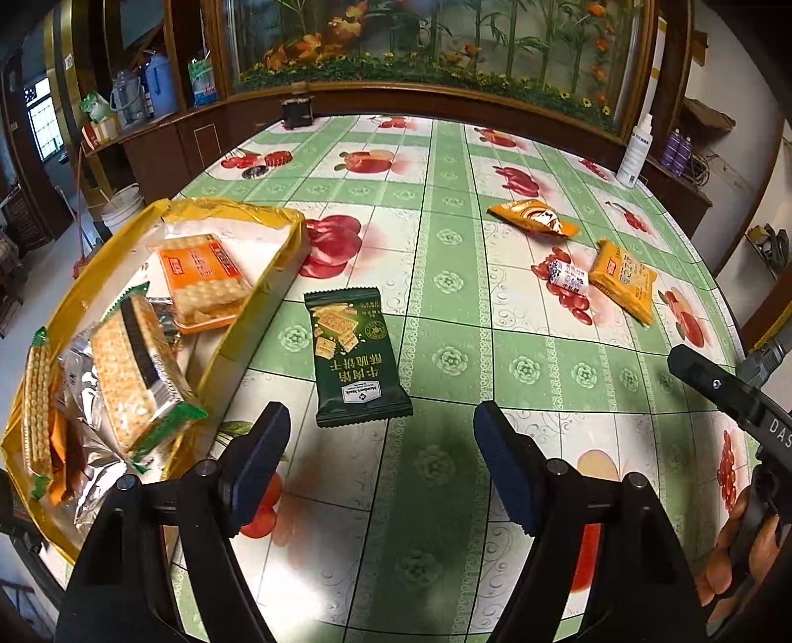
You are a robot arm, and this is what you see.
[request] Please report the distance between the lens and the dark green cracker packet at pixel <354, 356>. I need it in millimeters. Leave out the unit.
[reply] 176
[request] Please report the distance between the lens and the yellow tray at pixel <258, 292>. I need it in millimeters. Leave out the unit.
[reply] 168
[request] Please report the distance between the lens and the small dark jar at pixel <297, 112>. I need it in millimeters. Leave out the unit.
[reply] 448
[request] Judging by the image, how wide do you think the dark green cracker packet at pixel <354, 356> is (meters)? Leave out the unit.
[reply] 0.047
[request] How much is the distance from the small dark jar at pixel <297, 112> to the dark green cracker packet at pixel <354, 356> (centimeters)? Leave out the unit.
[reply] 51.1
